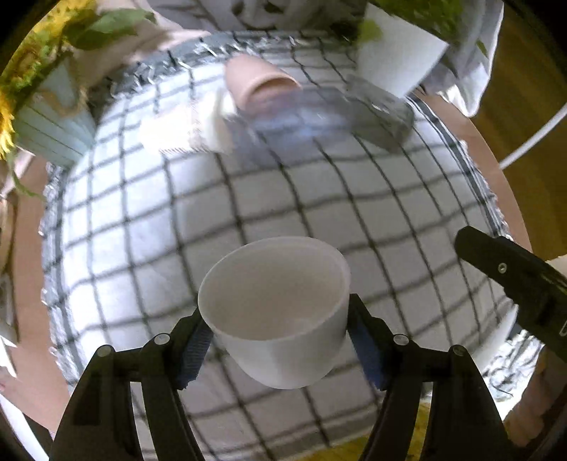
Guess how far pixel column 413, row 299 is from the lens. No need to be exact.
19 centimeters
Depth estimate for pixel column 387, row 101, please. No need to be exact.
20 centimeters
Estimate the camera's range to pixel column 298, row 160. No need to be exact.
22 centimeters
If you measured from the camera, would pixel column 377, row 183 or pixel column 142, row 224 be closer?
pixel column 142, row 224
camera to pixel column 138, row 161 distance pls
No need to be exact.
21 centimeters
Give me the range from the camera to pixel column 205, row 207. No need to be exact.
20 centimeters
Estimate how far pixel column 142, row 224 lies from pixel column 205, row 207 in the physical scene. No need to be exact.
7 centimeters
